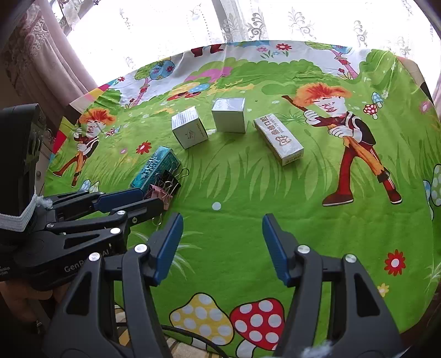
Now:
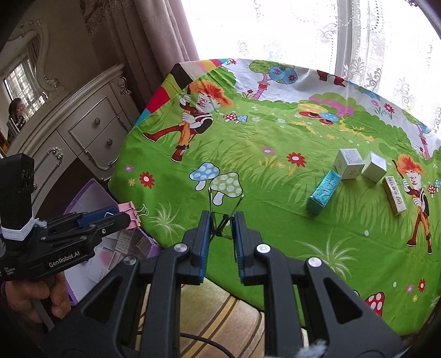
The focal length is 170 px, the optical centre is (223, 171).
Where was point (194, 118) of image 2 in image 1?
[86, 145]
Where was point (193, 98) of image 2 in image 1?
[83, 128]
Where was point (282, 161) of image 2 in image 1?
[131, 155]
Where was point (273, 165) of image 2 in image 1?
[122, 162]
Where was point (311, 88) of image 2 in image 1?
[188, 69]
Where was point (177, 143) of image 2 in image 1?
[74, 171]
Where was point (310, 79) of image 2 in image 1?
[185, 61]
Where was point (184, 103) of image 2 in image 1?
[77, 136]
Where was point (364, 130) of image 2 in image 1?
[241, 82]
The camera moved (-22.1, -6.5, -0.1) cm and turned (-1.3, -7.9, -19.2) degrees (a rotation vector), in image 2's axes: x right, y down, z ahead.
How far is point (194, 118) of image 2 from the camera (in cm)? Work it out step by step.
In image 1: (86, 145)
Lens distortion: too large to triangulate
Depth by eye ~ 41.0 cm
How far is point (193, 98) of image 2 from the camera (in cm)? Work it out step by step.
In image 1: (83, 128)
Lens distortion: too large to triangulate
Depth by eye ~ 41.7 cm
